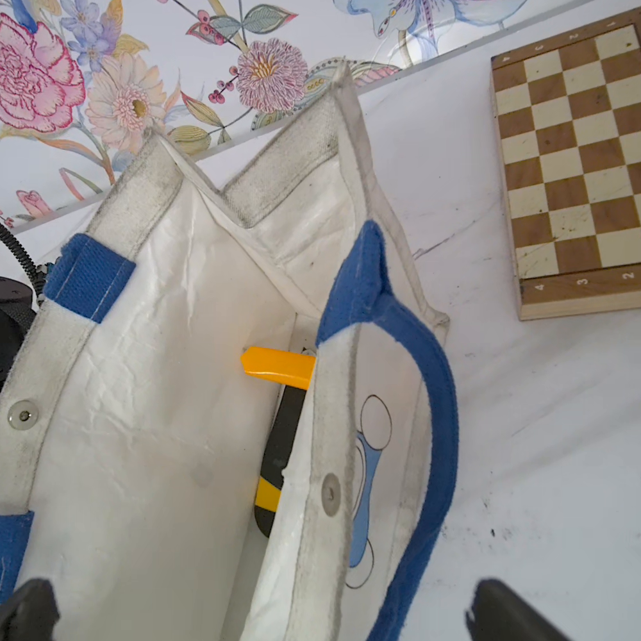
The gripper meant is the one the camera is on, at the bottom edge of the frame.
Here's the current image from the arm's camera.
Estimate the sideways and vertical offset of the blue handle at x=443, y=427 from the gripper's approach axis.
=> It's 11.1 centimeters right and 6.4 centimeters down in the gripper's frame.
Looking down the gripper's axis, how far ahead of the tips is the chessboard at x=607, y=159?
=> Estimated 29.5 centimeters.
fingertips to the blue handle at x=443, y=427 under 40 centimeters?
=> Yes.
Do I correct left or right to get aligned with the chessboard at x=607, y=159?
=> Looks like right.
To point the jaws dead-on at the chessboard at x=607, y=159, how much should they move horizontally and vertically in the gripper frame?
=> The in-plane displacement from the gripper axis to the chessboard at x=607, y=159 amounts to 26.0 centimeters right and 7.1 centimeters up.
